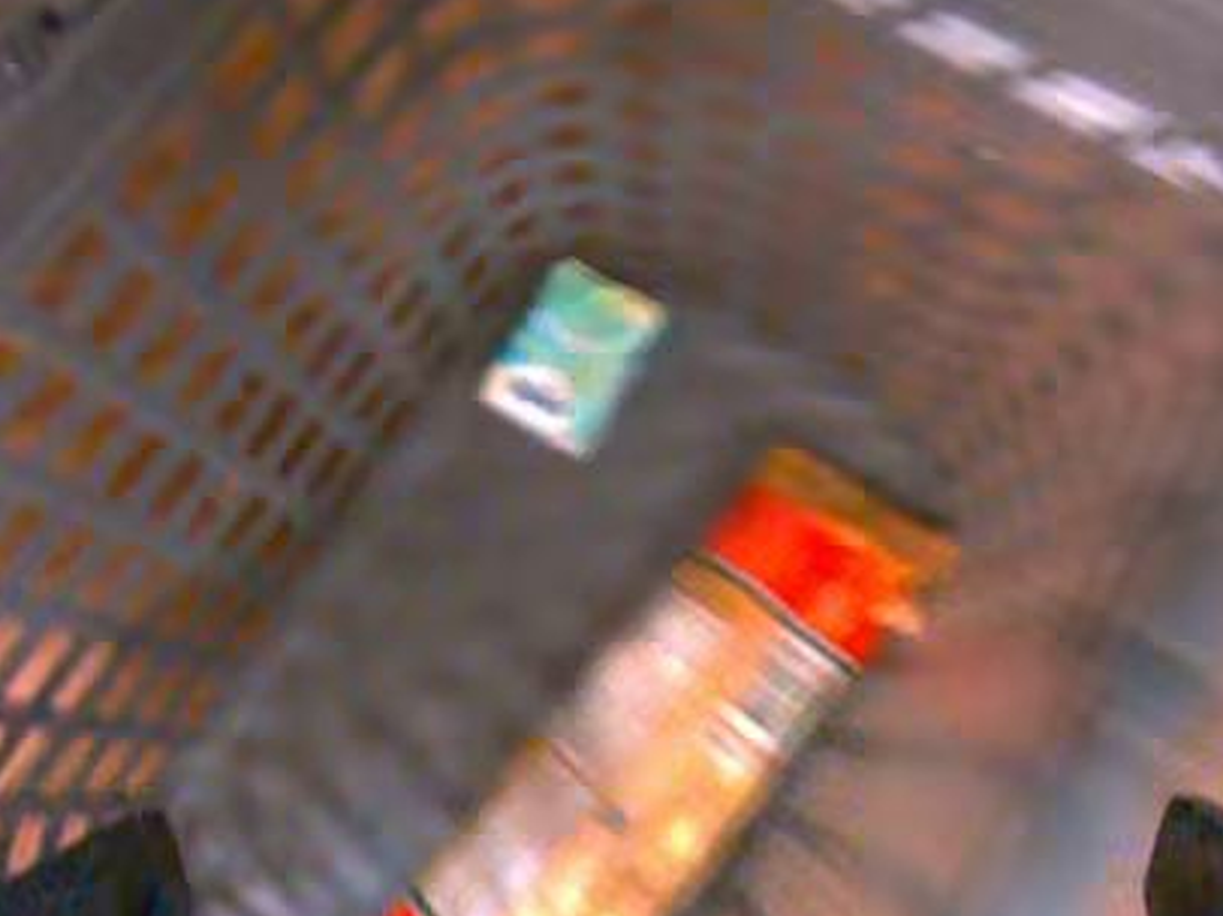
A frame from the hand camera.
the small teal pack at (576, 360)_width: 5.5 centimeters
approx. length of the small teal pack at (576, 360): 7.8 centimeters
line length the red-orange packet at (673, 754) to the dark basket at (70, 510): 21.8 centimeters
